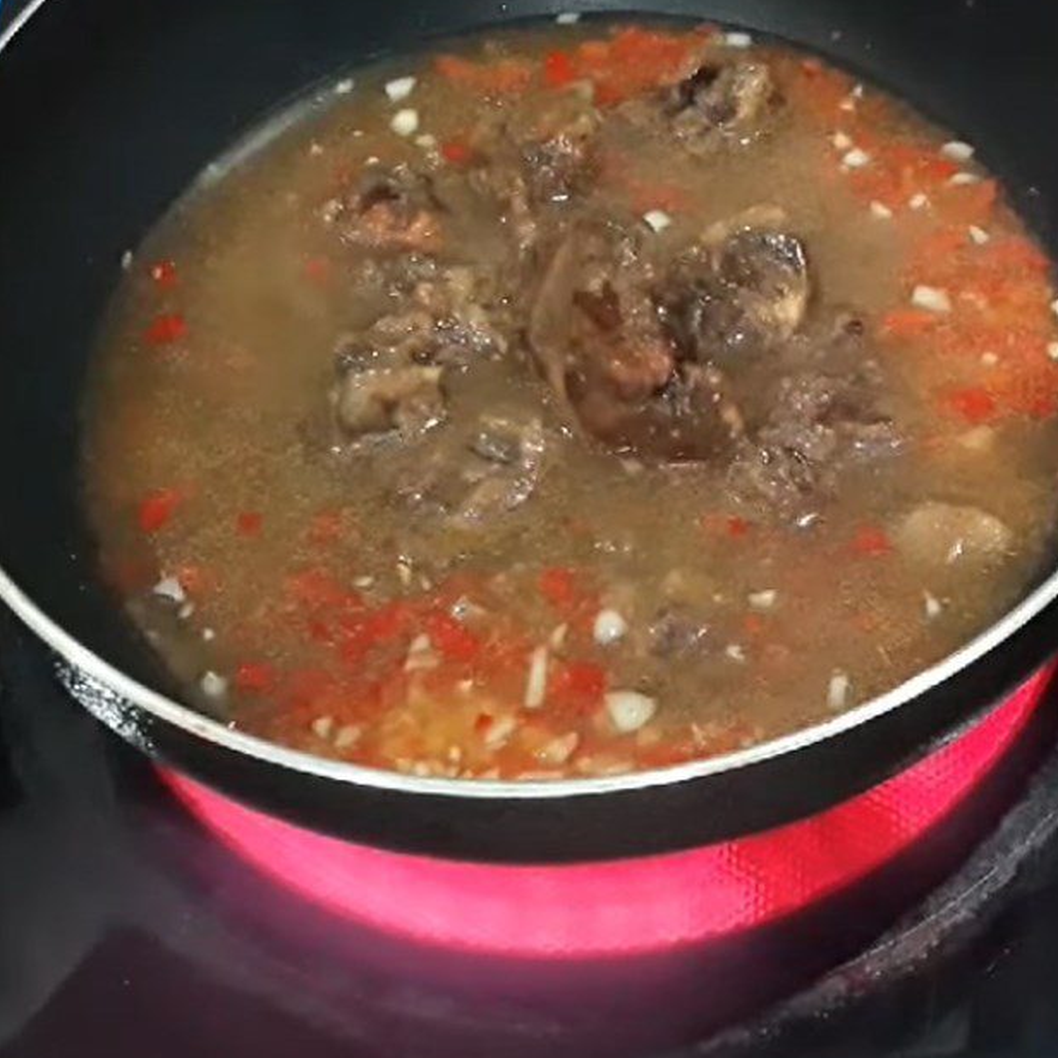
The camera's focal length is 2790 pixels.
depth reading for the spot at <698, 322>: 676 millimetres
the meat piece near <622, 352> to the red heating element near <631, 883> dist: 126 millimetres
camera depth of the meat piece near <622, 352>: 655 millimetres
